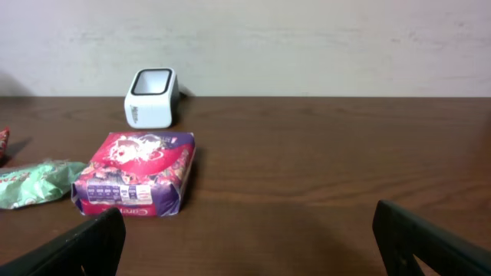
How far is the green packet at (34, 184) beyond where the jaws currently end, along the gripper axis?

17.9 cm

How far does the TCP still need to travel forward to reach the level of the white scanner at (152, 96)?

37.6 cm

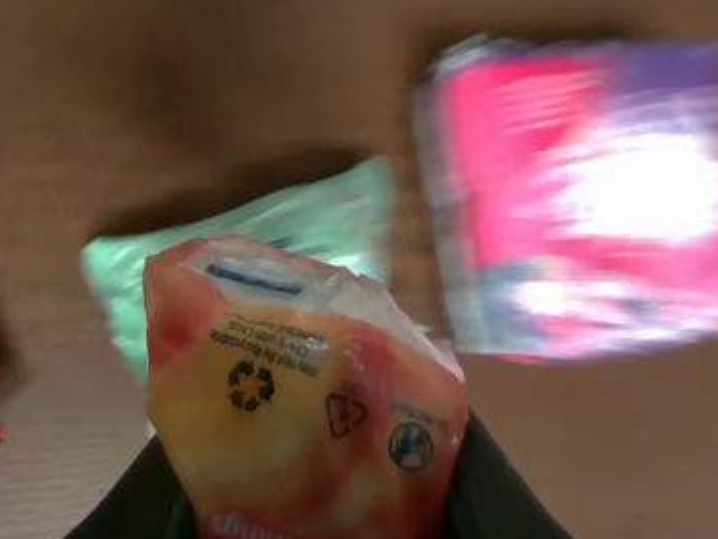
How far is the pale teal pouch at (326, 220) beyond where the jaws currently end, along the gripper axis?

15.2 cm

